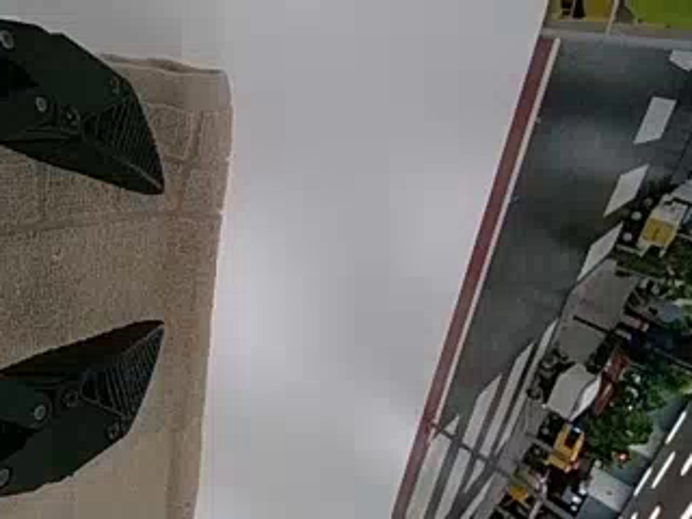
Q: Let me know the depth of the point at (593,448).
A: 217.6 inches B: 128.1 inches C: 369.7 inches
A: C
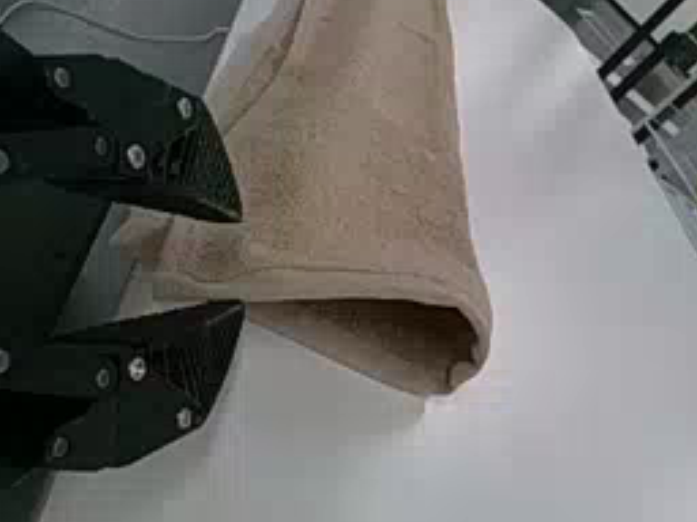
Q: Let me know the depth of the point at (477,248).
A: 7.7 inches B: 14.7 inches
A: B
